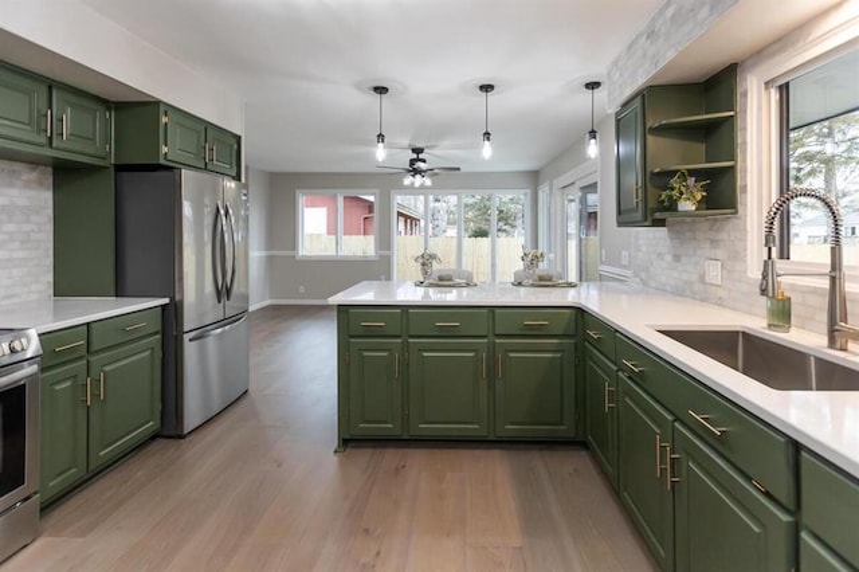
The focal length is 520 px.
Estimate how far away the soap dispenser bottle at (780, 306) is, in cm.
192.8
